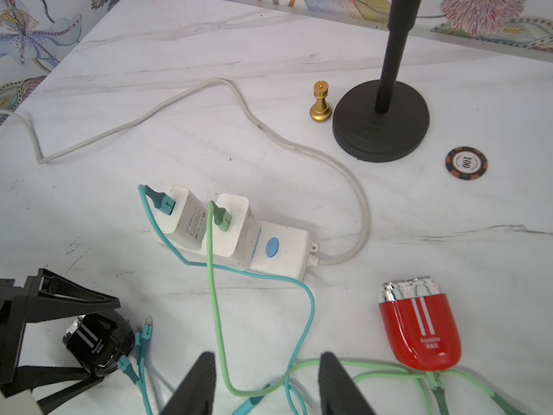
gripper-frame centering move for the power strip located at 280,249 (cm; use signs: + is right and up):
[1.3, -5.6]
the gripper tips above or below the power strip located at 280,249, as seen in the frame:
below
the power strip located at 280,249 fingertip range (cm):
17.8
